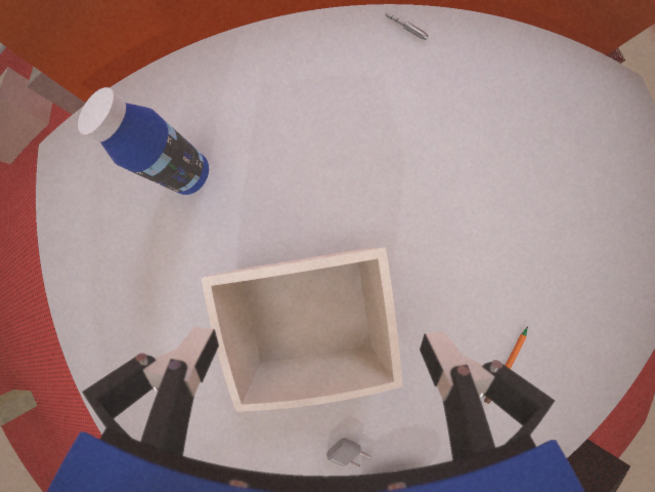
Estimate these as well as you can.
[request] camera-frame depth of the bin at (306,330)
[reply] 22.8 cm
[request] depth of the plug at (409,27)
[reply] 23.7 cm
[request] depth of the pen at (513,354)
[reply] 23.7 cm
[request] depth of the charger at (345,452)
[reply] 21.3 cm
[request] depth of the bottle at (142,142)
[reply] 12.6 cm
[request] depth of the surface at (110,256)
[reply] 22.1 cm
